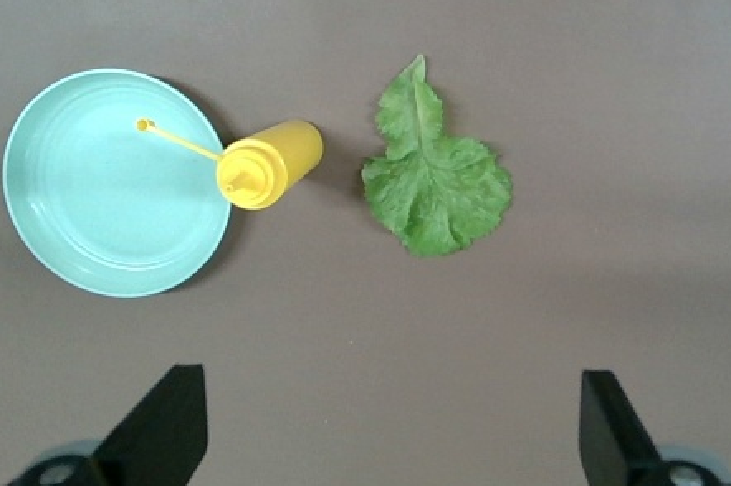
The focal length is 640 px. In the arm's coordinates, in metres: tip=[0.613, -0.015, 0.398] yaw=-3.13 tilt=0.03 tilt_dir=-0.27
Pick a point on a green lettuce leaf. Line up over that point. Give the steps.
Green lettuce leaf: at (434, 179)
Spot straight below the gripper: (437, 172)
Offset right in the image ≈ -0.003 m
Offset up in the image ≈ -0.006 m
Image right, in the arm's axes = (cos(yaw), sin(yaw)) = (cos(-3.13), sin(-3.13)) = (-1.000, -0.012)
Image up, in the arm's axes = (-sin(yaw), cos(yaw)) = (0.012, -1.000)
Move = offset right * image right + offset up * image up = -0.003 * (-1.000, -0.012) + (-0.006) * (0.012, -1.000) = (0.003, 0.006) m
Target = tip + move = (0.613, -0.015) + (0.003, 0.006) = (0.616, -0.009) m
Distance to move = sqrt(0.003^2 + 0.006^2) = 0.007 m
Lined up before moving (within 0.02 m)? 0.007 < 0.02, so yes
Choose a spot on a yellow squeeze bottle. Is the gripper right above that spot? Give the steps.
Yellow squeeze bottle: at (273, 164)
Spot straight below the gripper: (437, 172)
Offset right in the image ≈ -0.103 m
Offset up in the image ≈ 0.025 m
Image right, in the arm's axes = (cos(yaw), sin(yaw)) = (cos(-3.13), sin(-3.13)) = (-1.000, -0.012)
Image up, in the arm's axes = (-sin(yaw), cos(yaw)) = (0.012, -1.000)
Move = offset right * image right + offset up * image up = -0.103 * (-1.000, -0.012) + 0.025 * (0.012, -1.000) = (0.103, -0.024) m
Target = tip + move = (0.613, -0.015) + (0.103, -0.024) = (0.716, -0.039) m
Distance to move = sqrt(0.103^2 + (-0.024)^2) = 0.106 m
Lined up (within 0.02 m)? 0.106 >= 0.02, so no
